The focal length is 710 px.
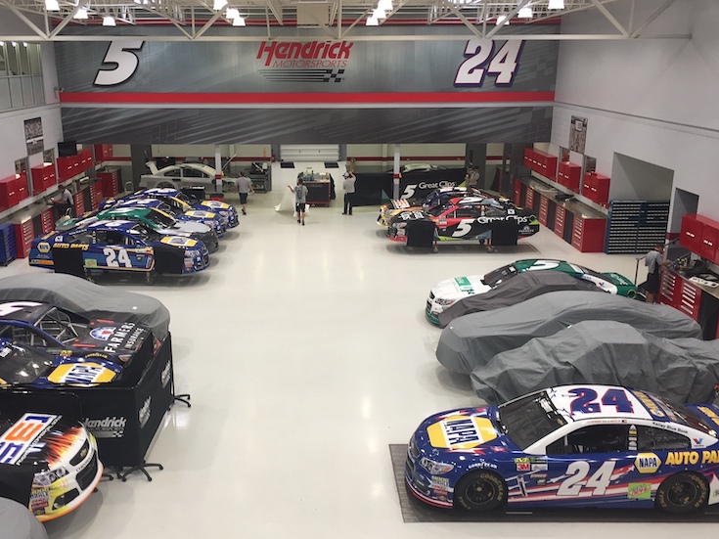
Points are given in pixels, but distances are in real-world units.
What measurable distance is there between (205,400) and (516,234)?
401 inches

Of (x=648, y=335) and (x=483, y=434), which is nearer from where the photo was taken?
(x=483, y=434)

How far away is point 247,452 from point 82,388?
1985 mm

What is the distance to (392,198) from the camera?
22.3 meters

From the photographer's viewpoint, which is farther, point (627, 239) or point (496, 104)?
point (496, 104)

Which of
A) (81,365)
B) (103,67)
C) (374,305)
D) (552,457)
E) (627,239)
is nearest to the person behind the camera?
(552,457)

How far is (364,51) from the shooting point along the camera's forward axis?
67.7 ft

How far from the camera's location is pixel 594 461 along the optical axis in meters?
6.62

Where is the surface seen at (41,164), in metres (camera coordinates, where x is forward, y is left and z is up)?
(18.73, 8.62, 2.84)

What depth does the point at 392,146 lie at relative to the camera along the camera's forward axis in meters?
27.6

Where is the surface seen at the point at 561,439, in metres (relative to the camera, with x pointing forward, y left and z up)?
(6.66, -1.86, -1.57)

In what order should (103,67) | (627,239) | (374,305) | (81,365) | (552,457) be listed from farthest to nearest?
(103,67) > (627,239) > (374,305) > (81,365) > (552,457)

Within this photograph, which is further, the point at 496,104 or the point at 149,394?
the point at 496,104

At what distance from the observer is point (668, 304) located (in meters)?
13.3

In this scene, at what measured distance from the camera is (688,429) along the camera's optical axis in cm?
684

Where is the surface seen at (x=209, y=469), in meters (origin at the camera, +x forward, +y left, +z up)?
(7.59, 1.62, -2.16)

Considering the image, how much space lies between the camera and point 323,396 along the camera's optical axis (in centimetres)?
936

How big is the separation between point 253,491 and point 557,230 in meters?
14.2

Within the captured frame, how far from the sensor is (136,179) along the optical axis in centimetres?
2492

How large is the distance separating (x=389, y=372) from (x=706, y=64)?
821cm

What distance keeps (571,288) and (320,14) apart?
392 inches

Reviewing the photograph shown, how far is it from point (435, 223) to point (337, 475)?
33.2 feet

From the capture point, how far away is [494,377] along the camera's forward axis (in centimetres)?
848
